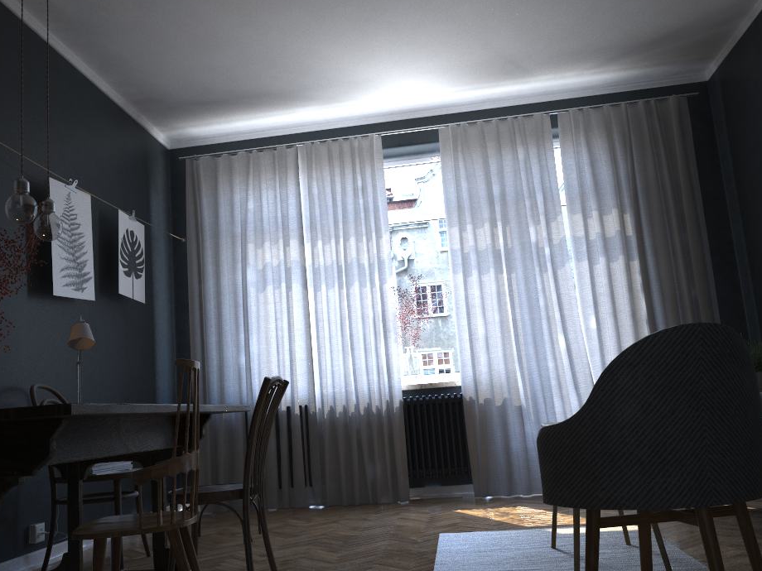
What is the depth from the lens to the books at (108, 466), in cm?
366.9
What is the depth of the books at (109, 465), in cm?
367.8
